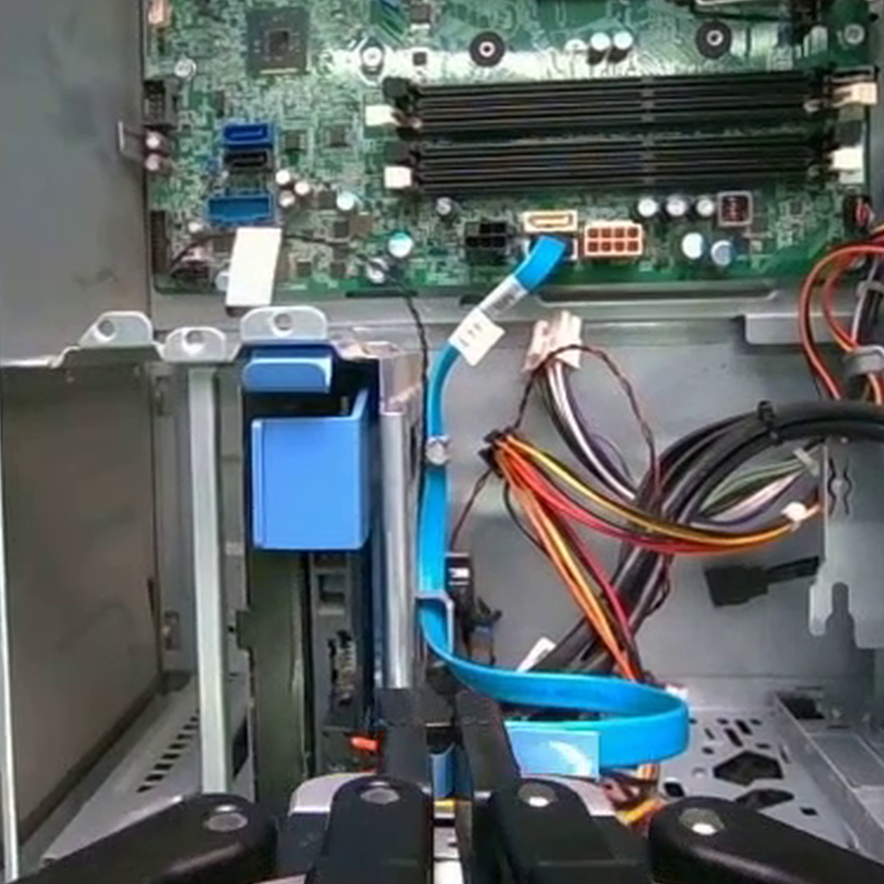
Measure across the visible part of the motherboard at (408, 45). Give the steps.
Actual span ~ 24.5 cm
Endpoints: (144, 45), (871, 45)
Span in the image = 871 - 144 = 727 px
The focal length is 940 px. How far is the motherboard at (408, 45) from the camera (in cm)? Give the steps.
Distance = focal length * actual span / span in the image = 940 * 24.5 / 727 = 31.7 cm
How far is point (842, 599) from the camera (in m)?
0.28
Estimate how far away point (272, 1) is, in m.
0.32
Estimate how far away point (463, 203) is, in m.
0.32
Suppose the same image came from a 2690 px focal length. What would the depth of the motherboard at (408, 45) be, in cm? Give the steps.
Distance = focal length * actual span / span in the image = 2690 * 24.5 / 727 = 90.7 cm
